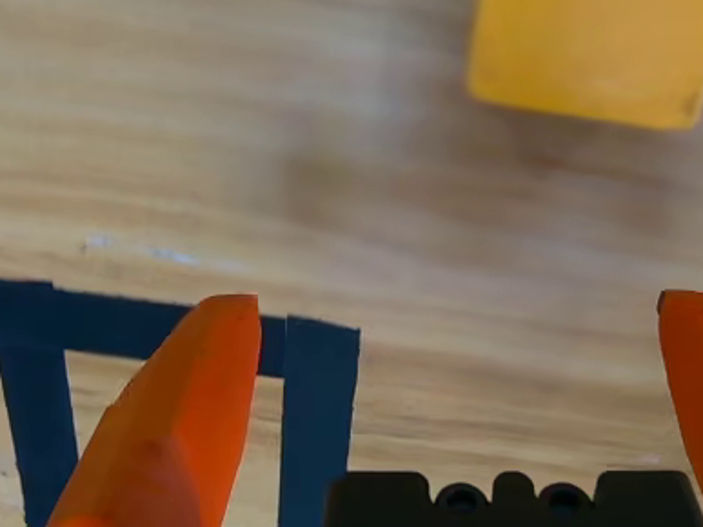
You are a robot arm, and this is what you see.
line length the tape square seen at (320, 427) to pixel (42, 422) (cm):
8.4
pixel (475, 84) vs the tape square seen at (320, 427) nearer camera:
pixel (475, 84)
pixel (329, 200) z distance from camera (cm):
17.6
